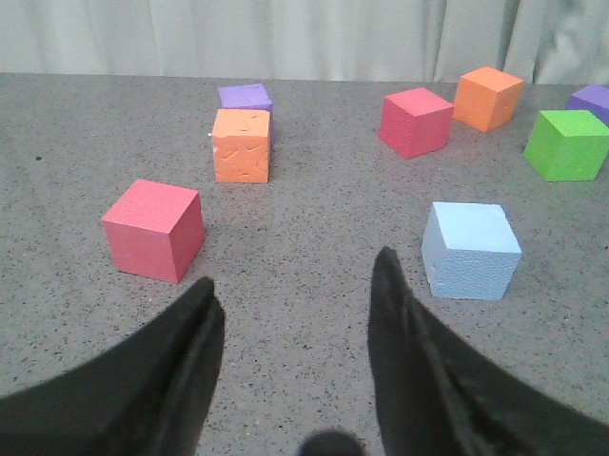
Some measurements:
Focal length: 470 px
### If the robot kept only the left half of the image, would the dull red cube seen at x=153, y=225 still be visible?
yes

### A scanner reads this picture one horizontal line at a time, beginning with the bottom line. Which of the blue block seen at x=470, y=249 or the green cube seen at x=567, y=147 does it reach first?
the blue block

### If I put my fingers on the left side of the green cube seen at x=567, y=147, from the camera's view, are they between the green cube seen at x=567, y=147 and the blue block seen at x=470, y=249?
yes

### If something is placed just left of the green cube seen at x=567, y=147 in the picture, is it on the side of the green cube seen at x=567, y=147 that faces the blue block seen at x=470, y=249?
yes

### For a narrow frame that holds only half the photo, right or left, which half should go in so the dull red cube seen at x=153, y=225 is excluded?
right

